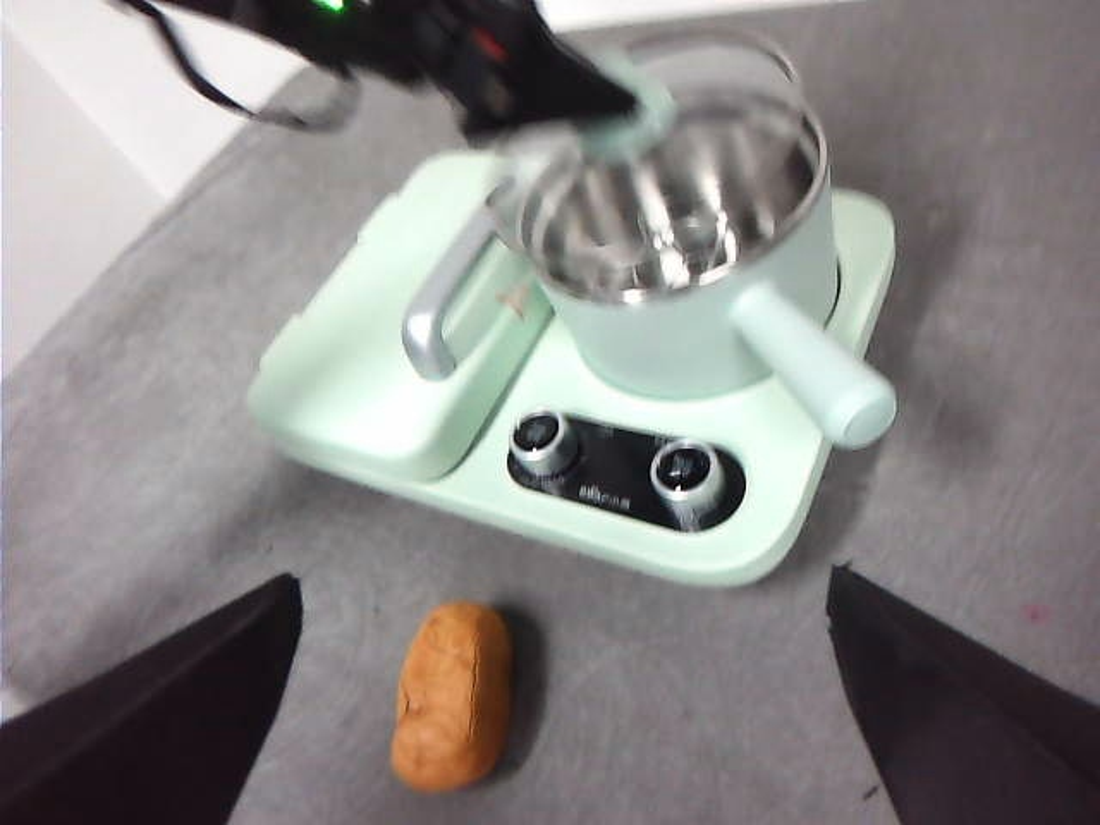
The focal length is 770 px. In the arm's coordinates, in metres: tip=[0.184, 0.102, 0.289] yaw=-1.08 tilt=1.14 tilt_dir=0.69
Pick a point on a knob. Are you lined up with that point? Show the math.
Knob: pixel (543, 439)
Where the gripper would land, going straight down: below the picture
Gap right in the picture ≈ -0.088 m
Gap up in the picture ≈ 0.197 m
Picture right, in the arm's axes = (cos(yaw), sin(yaw)) = (cos(-1.08), sin(-1.08)) = (0.471, -0.882)
Picture up, in the arm's axes = (-sin(yaw), cos(yaw)) = (0.882, 0.471)
Move = gap right * picture right + gap up * picture up = -0.088 * (0.471, -0.882) + 0.197 * (0.882, 0.471) = (0.132, 0.170) m
Target = tip + move = (0.184, 0.102) + (0.132, 0.170) = (0.316, 0.272) m
Length of the move = sqrt(0.132^2 + 0.170^2) = 0.215 m
Lined up (within 0.02 m)? 0.215 >= 0.02, so no
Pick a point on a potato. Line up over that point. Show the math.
Potato: pixel (456, 671)
Where the gripper would land, going straight down: below the picture
Gap right in the picture ≈ -0.146 m
Gap up in the picture ≈ 0.095 m
Picture right, in the arm's axes = (cos(yaw), sin(yaw)) = (cos(-1.08), sin(-1.08)) = (0.471, -0.882)
Picture up, in the arm's axes = (-sin(yaw), cos(yaw)) = (0.882, 0.471)
Move = gap right * picture right + gap up * picture up = -0.146 * (0.471, -0.882) + 0.095 * (0.882, 0.471) = (0.015, 0.174) m
Target = tip + move = (0.184, 0.102) + (0.015, 0.174) = (0.199, 0.276) m
Length of the move = sqrt(0.015^2 + 0.174^2) = 0.175 m
Lined up before the move (within 0.02 m)? 0.175 >= 0.02, so no
